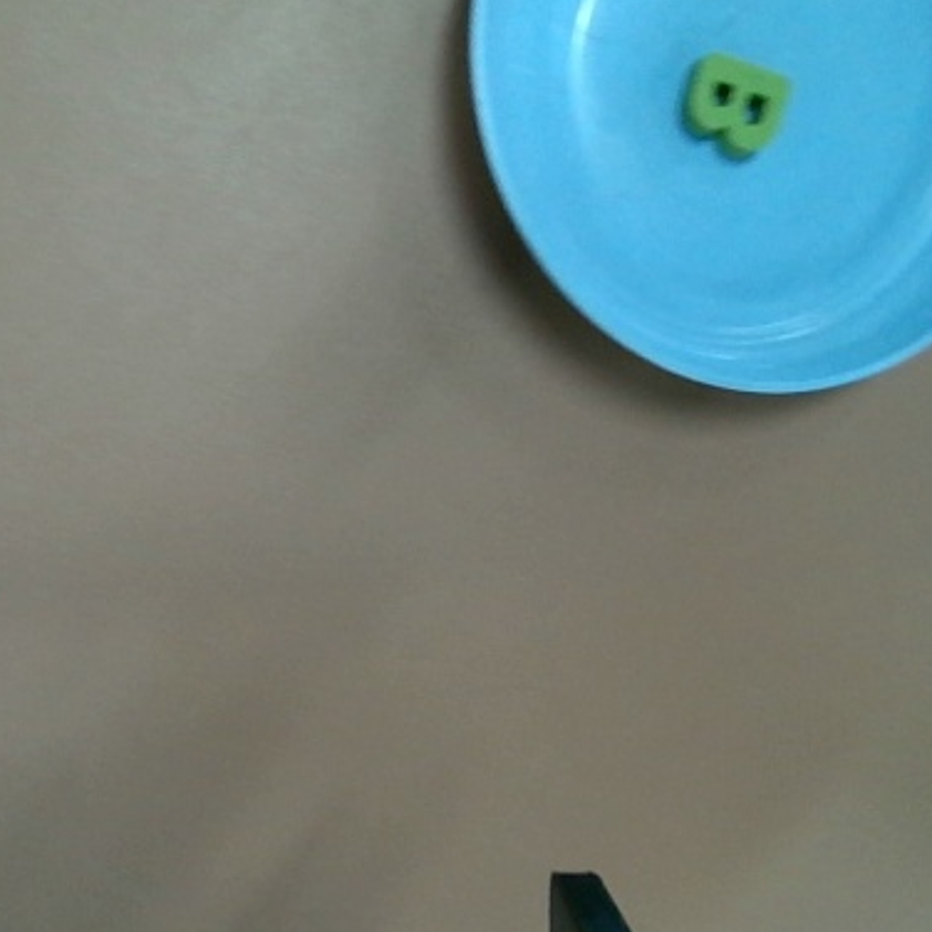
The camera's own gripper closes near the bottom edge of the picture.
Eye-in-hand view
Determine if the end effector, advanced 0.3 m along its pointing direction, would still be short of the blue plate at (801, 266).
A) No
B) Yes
A) No
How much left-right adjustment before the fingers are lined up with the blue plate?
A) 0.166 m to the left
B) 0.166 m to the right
B) 0.166 m to the right
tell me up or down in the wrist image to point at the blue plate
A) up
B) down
A) up
